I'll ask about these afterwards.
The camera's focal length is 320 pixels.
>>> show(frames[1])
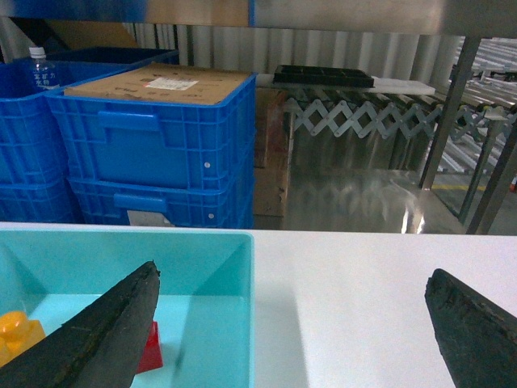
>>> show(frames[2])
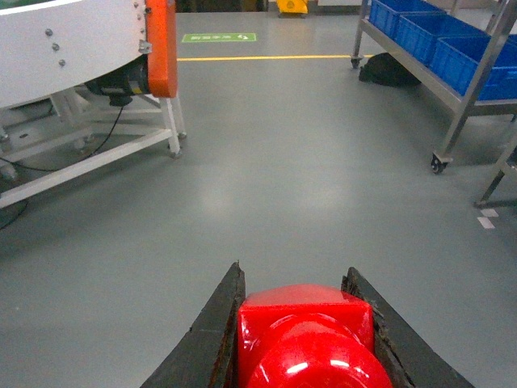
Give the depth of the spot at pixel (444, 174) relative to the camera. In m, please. 1.699m
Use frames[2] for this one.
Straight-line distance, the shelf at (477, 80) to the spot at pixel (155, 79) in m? 1.367m
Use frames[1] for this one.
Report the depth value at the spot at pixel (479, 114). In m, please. 1.442m
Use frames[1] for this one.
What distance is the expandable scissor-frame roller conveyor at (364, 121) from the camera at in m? 1.471m
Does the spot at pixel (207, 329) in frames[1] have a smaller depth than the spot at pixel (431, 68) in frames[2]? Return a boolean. true
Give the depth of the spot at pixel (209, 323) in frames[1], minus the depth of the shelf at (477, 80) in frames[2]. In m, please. -0.971m
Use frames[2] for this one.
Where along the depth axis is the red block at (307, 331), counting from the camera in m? 0.067m
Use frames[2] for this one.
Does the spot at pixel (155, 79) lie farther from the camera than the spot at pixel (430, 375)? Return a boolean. true
